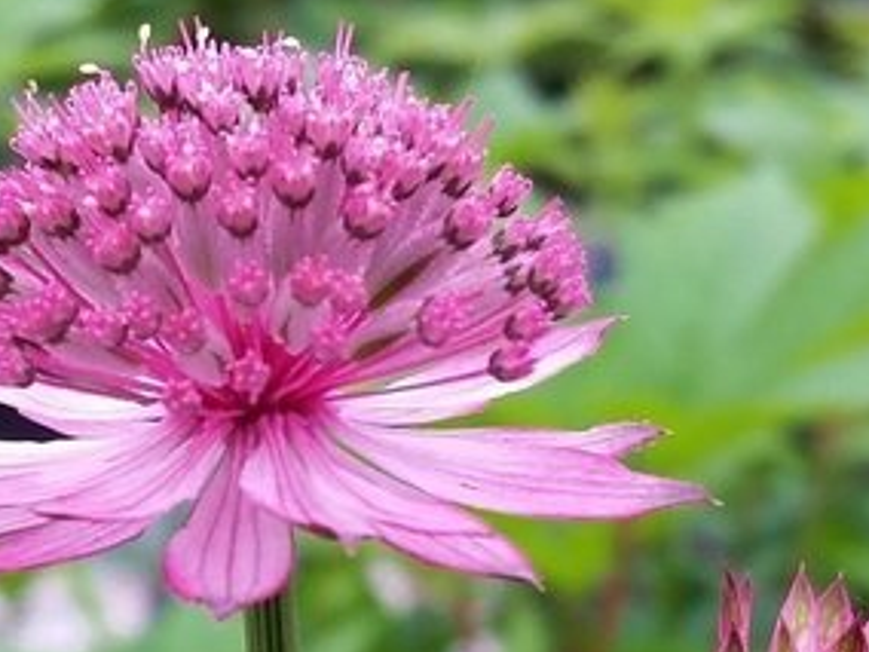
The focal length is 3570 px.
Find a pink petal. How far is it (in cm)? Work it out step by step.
Location: (524, 469)
Edge pixels: (344, 442), (702, 491)
Apparent span = √((702 - 344)² + (491 - 442)²) = 361 px
True span ≈ 1.2 cm
Depth = focal length · true span / apparent span = 3570 · 1.2 / 361 = 11.9 cm
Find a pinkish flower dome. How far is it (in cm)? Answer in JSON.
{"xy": [252, 332], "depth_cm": 12.7}
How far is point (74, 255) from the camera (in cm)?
12.7
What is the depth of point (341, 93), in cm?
13.2
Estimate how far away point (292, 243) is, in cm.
12.7
